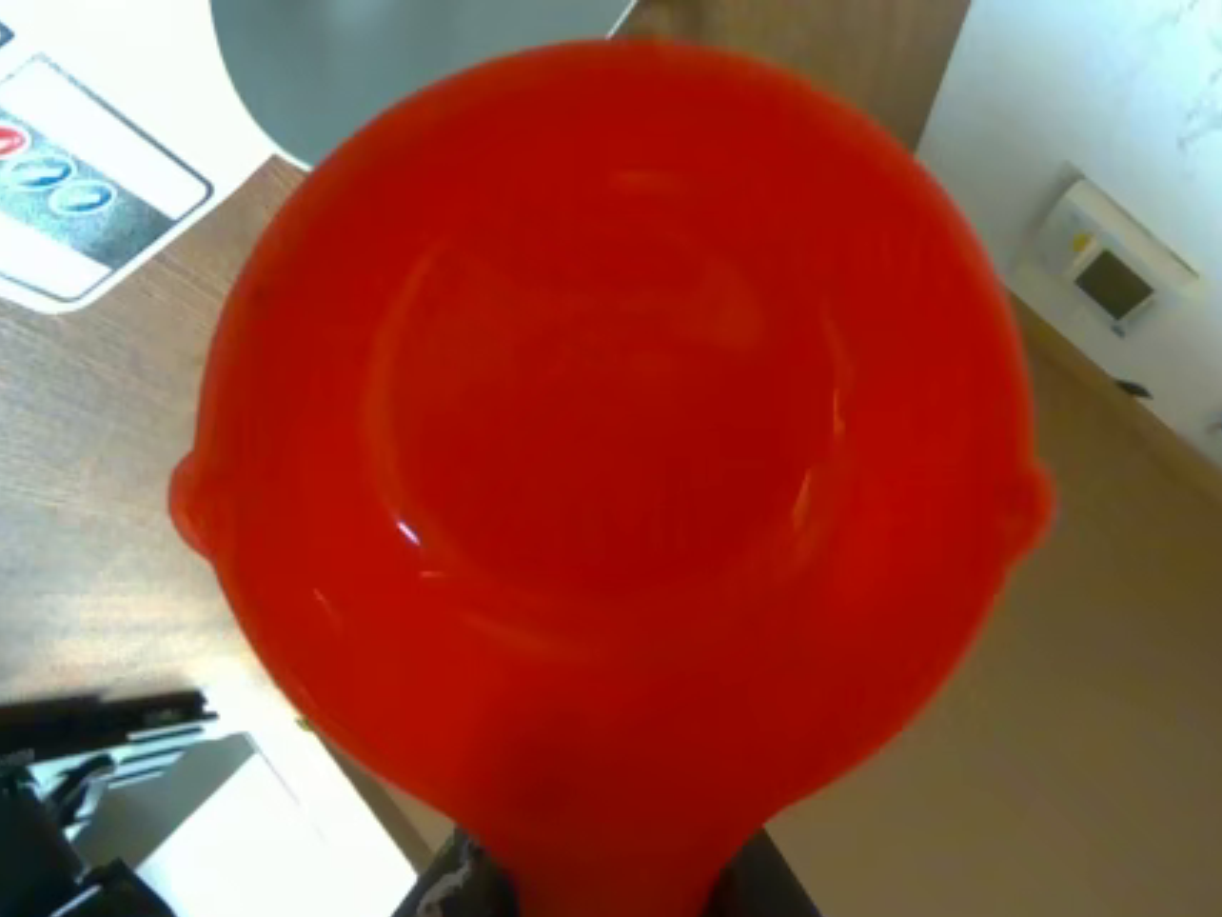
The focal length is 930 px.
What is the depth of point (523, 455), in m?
0.09
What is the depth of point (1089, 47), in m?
0.57
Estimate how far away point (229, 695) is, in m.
0.66
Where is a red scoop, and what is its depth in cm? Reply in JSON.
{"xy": [612, 501], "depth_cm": 8.7}
